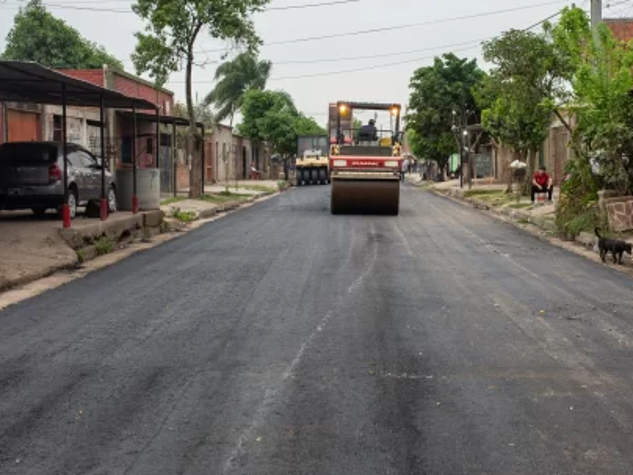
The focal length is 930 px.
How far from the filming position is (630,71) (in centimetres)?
2158

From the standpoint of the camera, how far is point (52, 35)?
186 feet

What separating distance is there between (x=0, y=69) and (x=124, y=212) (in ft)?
23.1

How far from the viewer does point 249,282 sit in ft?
38.5

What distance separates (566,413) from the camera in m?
5.72

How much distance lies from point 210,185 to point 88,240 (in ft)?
106

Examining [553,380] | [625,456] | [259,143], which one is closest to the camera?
[625,456]

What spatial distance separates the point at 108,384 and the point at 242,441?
1.72 meters

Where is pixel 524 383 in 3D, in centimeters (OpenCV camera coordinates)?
(145, 102, 646)

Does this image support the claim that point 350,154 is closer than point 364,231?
No

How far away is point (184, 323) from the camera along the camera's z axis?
350 inches

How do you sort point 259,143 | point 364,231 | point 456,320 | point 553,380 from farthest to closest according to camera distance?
1. point 259,143
2. point 364,231
3. point 456,320
4. point 553,380

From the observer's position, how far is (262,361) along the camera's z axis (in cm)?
718

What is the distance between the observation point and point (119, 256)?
16.1m

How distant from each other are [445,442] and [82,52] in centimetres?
5658

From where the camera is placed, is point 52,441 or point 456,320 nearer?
point 52,441

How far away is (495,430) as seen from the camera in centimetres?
535

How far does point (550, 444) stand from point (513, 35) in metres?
24.2

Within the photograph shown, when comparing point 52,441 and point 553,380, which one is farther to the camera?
point 553,380

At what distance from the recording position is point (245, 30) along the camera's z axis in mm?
31536

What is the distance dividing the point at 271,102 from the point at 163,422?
208 ft

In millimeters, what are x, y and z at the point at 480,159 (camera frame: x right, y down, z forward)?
(10770, -5151, 60628)

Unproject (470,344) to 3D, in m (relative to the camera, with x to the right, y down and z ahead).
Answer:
(1.30, 0.90, 7.82)
